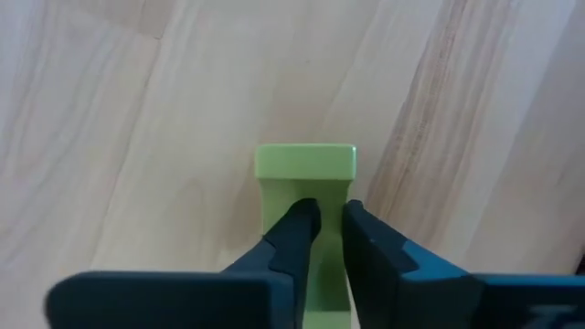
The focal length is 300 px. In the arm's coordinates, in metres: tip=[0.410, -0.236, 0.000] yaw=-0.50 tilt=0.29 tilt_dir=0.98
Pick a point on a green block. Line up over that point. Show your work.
Green block: at (303, 170)
Spot straight below the gripper: (322, 219)
Offset right in the picture: about -0.007 m
Offset up in the picture: about 0.020 m
Picture right, in the arm's axes = (cos(yaw), sin(yaw)) = (cos(-0.50), sin(-0.50)) = (0.878, -0.479)
Picture up, in the arm's axes = (-sin(yaw), cos(yaw)) = (0.479, 0.878)
Move = offset right * picture right + offset up * picture up = -0.007 * (0.878, -0.479) + 0.020 * (0.479, 0.878) = (0.003, 0.021) m
Target = tip + move = (0.410, -0.236) + (0.003, 0.021) = (0.413, -0.215) m
Distance to move = sqrt(0.003^2 + 0.021^2) = 0.021 m
Lined up already (within 0.02 m)? 0.021 >= 0.02, so no
